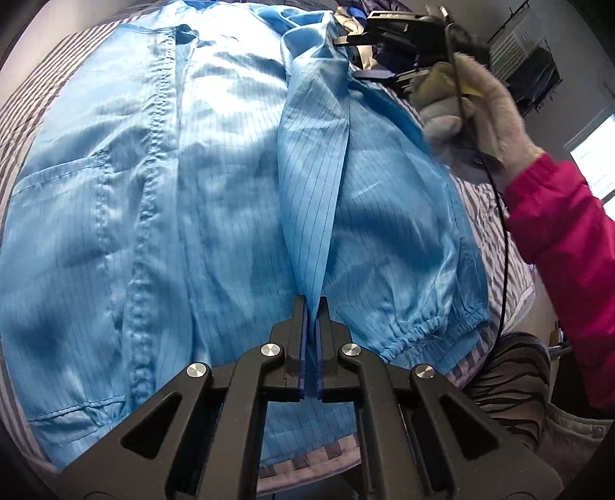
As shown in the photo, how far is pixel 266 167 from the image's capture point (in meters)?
0.16

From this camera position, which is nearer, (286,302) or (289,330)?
(289,330)

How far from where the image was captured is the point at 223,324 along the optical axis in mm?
115

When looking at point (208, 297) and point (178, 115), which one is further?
point (178, 115)

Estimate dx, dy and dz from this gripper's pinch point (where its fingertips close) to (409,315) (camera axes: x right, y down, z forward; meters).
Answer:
(0.067, 0.010, 0.010)

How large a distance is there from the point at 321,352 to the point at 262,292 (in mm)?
57

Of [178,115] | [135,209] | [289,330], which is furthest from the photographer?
[178,115]

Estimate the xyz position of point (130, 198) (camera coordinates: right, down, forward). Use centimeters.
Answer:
(-11.3, -3.1, 11.9)

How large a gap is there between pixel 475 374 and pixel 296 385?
0.22 m

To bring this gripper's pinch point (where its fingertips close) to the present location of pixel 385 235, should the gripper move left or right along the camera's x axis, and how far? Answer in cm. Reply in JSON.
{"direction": "right", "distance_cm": 5.4}

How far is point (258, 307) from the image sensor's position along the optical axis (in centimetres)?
12.5

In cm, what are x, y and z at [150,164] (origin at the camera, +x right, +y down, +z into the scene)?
(-10.9, -5.7, 13.1)

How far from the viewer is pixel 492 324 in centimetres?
19.9

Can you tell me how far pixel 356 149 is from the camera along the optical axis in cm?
17.7

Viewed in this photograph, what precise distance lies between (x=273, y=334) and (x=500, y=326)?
0.28 meters

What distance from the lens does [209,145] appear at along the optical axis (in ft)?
0.48

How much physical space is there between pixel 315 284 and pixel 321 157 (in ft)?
0.27

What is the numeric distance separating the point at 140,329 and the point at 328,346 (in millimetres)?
98

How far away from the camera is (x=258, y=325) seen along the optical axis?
0.12 metres

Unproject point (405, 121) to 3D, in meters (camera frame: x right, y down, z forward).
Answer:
(0.101, -0.129, 0.206)

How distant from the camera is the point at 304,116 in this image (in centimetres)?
15.9

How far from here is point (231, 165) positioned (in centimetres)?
14.8

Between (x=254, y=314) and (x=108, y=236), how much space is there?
0.334ft

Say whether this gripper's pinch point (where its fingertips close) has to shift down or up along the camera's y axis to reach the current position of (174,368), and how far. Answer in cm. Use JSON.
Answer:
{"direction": "down", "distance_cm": 2.8}

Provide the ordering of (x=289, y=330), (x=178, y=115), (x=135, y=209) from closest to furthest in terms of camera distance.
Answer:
(x=289, y=330) → (x=135, y=209) → (x=178, y=115)

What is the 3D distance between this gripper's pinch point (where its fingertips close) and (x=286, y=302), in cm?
1.2

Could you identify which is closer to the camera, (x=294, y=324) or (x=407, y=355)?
(x=294, y=324)
